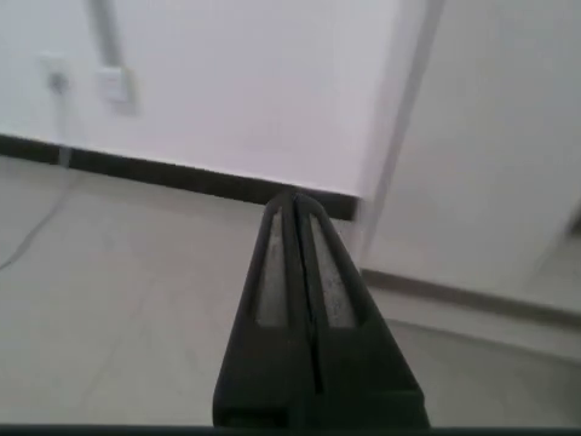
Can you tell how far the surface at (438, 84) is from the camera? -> Looking through the camera, the surface at (438, 84) is about 409 mm away.
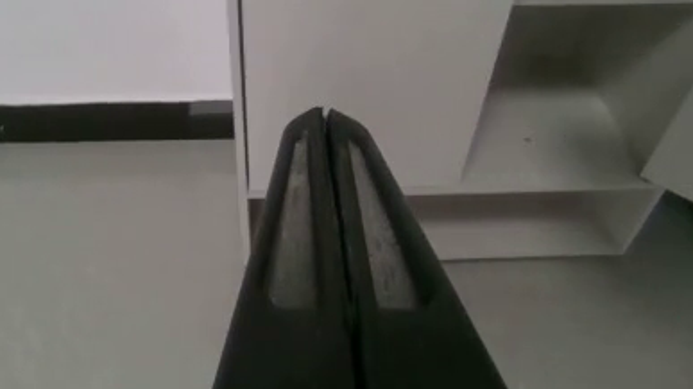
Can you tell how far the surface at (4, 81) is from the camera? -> Looking through the camera, the surface at (4, 81) is about 716 mm away.
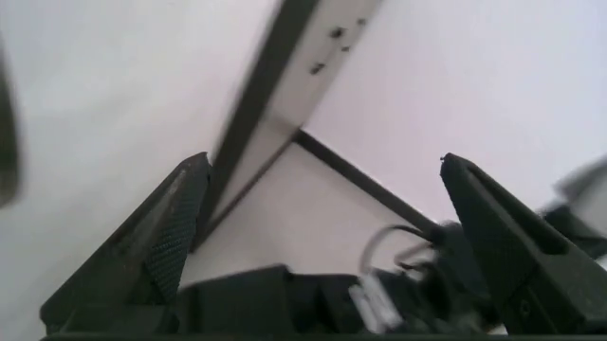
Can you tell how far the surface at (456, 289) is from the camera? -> Looking through the camera, the surface at (456, 289) is about 232 mm away.
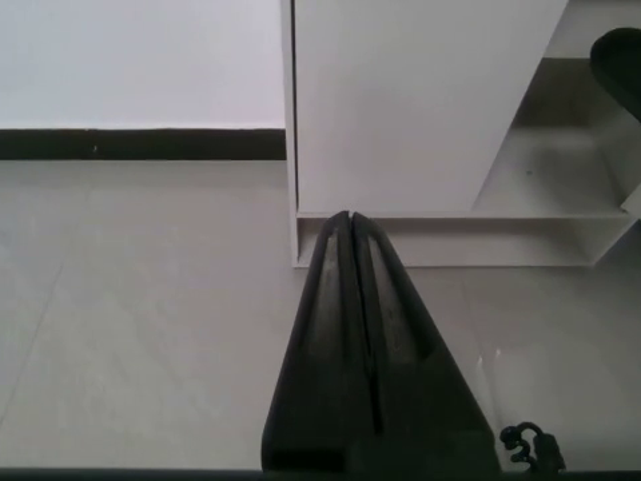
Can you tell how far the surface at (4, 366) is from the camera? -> Looking through the camera, the surface at (4, 366) is about 547 mm away.
